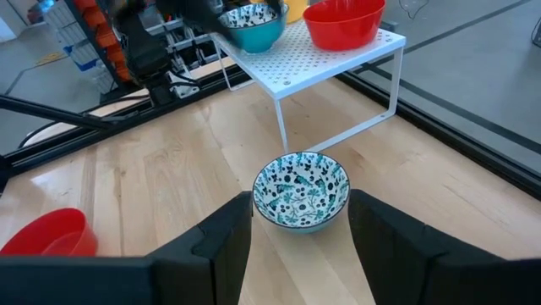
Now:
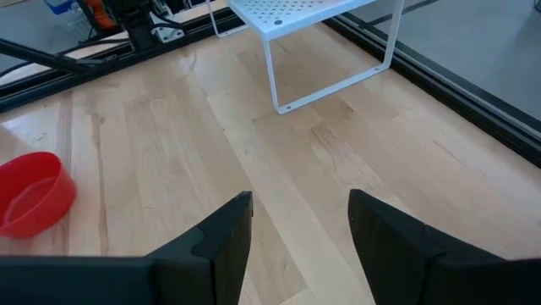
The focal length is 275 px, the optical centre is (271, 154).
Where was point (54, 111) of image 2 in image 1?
[79, 166]
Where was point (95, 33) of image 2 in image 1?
[116, 85]
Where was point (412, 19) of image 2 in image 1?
[414, 58]
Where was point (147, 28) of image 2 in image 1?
[166, 86]
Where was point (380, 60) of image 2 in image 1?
[386, 107]
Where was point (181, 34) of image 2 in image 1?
[196, 89]
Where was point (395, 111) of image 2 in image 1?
[403, 157]
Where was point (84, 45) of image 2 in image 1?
[107, 102]
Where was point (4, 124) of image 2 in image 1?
[33, 180]
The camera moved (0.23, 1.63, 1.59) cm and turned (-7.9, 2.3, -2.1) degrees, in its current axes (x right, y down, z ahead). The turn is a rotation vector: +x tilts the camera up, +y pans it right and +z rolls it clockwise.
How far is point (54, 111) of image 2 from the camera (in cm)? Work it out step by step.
In image 1: (79, 166)
Lens distortion: small
Without the rotation = (79, 166) rotated by (7.9, -2.3, 2.1) degrees = (61, 120)
Disparity in y = 120 - 111 = 9 px, too small to triangulate
Depth ~ 52.1 cm
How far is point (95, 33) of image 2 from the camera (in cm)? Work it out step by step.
In image 1: (116, 85)
Lens distortion: small
Without the rotation = (116, 85) rotated by (7.9, -2.3, 2.1) degrees = (97, 34)
Disparity in x = 97 - 95 = 2 px, too small to triangulate
Depth ~ 247.9 cm
